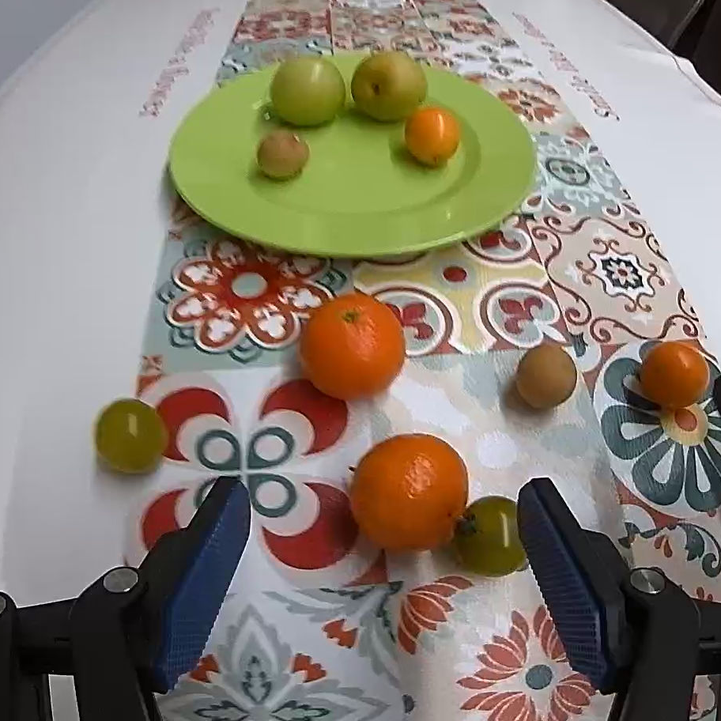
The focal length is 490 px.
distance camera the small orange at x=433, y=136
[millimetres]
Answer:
I'd estimate 250 millimetres.
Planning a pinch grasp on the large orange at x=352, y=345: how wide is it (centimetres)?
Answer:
It measures about 4 centimetres.
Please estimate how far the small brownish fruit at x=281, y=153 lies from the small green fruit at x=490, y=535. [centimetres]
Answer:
Roughly 21 centimetres in a straight line.
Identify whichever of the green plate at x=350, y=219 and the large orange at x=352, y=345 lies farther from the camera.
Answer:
The farther one is the green plate.
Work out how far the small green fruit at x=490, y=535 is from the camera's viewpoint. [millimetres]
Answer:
145 millimetres or so.
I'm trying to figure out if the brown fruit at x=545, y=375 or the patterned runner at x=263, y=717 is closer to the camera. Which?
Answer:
The nearer one is the patterned runner.
